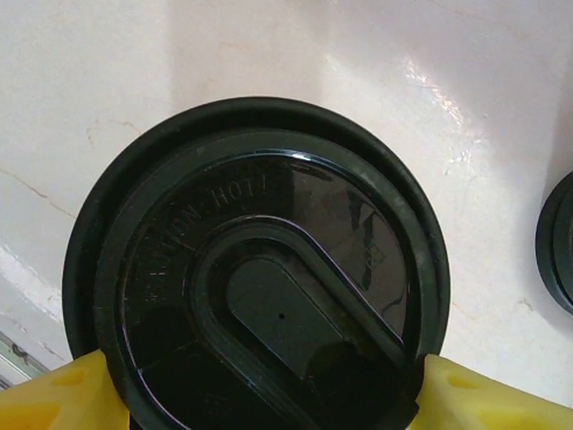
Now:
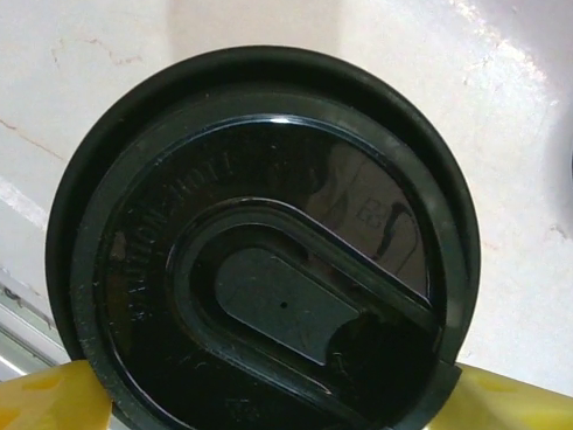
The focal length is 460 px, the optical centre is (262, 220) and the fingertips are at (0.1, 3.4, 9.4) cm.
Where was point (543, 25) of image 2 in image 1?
[508, 129]
